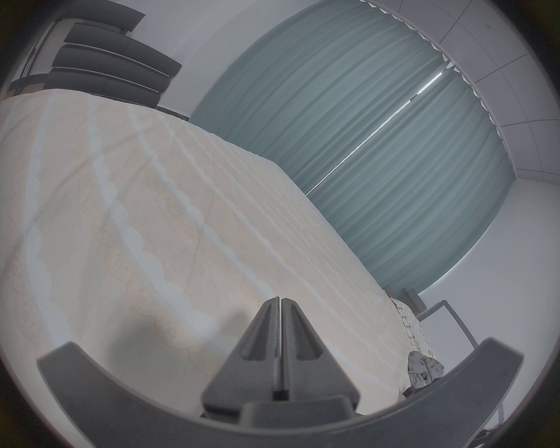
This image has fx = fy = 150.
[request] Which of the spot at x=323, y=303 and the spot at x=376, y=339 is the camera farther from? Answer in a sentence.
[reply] Comparing the spot at x=376, y=339 and the spot at x=323, y=303, the more distant object is the spot at x=376, y=339.
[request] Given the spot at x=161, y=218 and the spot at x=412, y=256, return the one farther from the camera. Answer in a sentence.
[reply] When the spot at x=161, y=218 and the spot at x=412, y=256 are compared by camera distance, the farther is the spot at x=412, y=256.
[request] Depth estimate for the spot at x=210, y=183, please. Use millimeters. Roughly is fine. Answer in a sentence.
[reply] The spot at x=210, y=183 lies at roughly 229 millimetres from the camera.
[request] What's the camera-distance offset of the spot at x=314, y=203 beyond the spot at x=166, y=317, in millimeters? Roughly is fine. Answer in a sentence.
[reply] Measured from the camera, the spot at x=314, y=203 sits behind the spot at x=166, y=317 by 1244 millimetres.
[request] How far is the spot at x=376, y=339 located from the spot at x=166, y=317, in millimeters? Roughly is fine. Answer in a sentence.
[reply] From the spot at x=376, y=339 to the spot at x=166, y=317 it is 474 millimetres.
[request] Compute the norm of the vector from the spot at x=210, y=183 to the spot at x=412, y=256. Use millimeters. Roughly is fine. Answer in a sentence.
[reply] The segment joining the spot at x=210, y=183 and the spot at x=412, y=256 has a length of 1805 millimetres.
